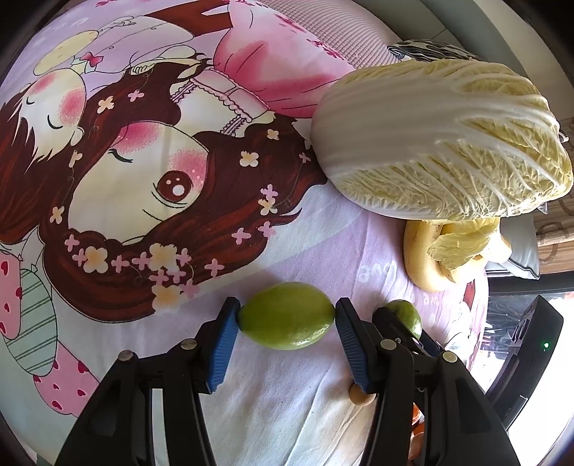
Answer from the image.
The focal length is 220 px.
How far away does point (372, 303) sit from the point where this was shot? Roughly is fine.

Approximately 0.17 meters.

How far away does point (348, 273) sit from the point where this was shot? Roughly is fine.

Approximately 0.16 meters.

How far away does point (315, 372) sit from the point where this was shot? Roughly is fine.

Approximately 0.14 meters.

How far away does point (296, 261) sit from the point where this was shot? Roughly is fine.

Approximately 0.14 meters.

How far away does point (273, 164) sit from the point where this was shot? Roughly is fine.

Approximately 0.14 meters.

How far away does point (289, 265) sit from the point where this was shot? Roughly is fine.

Approximately 0.14 meters.

